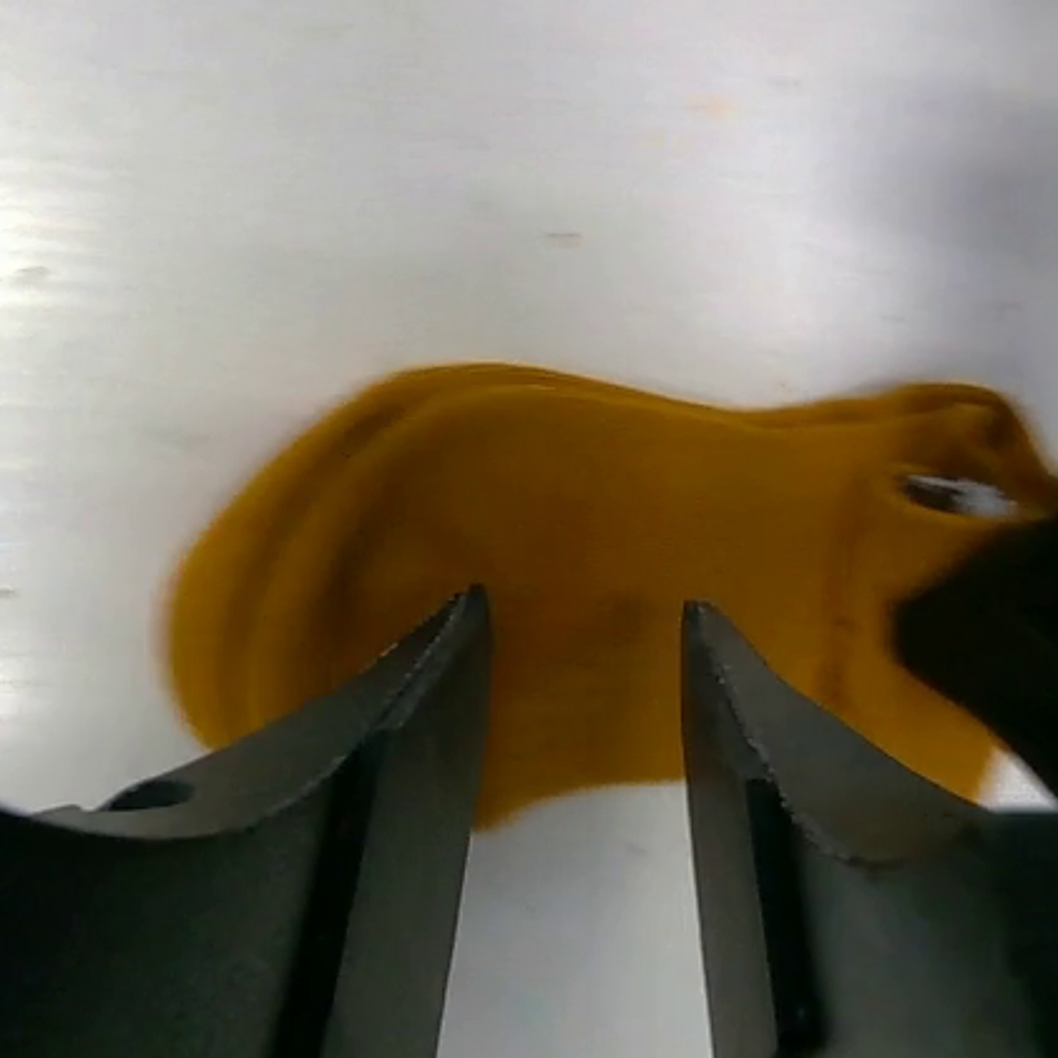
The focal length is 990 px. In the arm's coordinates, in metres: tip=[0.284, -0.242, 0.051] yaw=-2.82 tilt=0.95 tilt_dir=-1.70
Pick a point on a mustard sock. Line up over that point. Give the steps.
Mustard sock: pixel (601, 506)
Spot straight below the gripper: (491, 587)
Error right in the image ≈ 0.022 m
Error up in the image ≈ 0.015 m
Image right, in the arm's axes = (cos(yaw), sin(yaw)) = (cos(-2.82), sin(-2.82)) = (-0.949, -0.316)
Image up, in the arm's axes = (-sin(yaw), cos(yaw)) = (0.316, -0.949)
Move = error right * image right + error up * image up = 0.022 * (-0.949, -0.316) + 0.015 * (0.316, -0.949) = (-0.016, -0.021) m
Target = tip + move = (0.284, -0.242) + (-0.016, -0.021) = (0.268, -0.263) m
Length of the move = sqrt((-0.016)^2 + (-0.021)^2) = 0.026 m
Lined up already (within 0.02 m)? 0.026 >= 0.02, so no
